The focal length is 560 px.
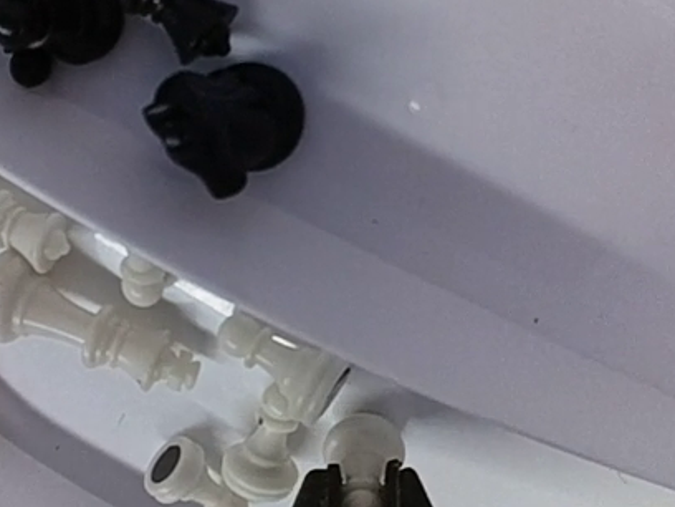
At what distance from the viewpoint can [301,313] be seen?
0.238 feet

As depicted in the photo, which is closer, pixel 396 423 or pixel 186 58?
pixel 186 58

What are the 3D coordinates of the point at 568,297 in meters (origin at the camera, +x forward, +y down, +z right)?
(0.095, 0.008, 0.041)

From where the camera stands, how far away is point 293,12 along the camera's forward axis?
0.274ft

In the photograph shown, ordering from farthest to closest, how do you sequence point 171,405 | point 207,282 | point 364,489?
point 171,405 → point 364,489 → point 207,282

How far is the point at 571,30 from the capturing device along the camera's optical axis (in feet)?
0.256

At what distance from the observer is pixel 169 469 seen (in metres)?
0.115

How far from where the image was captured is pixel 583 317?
0.096m

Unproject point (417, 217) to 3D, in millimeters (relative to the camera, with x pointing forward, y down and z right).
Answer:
(93, -6, 13)

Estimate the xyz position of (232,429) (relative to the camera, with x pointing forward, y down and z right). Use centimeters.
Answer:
(11.7, 3.8, -2.3)

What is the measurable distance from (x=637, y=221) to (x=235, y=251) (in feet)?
0.218

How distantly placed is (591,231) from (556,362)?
0.024 metres

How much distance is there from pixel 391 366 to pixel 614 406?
4.5 cm

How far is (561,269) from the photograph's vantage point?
0.093 metres

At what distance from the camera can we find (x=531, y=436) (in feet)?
0.231

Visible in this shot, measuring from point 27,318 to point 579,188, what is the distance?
104mm

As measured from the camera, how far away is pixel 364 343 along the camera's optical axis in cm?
7.3

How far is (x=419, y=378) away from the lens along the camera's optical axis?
71 millimetres

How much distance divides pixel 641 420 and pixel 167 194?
0.288ft

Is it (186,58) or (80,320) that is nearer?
(186,58)

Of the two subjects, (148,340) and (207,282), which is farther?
(148,340)

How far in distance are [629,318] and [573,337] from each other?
11mm

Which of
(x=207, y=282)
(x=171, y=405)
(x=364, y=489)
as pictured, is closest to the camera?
(x=207, y=282)
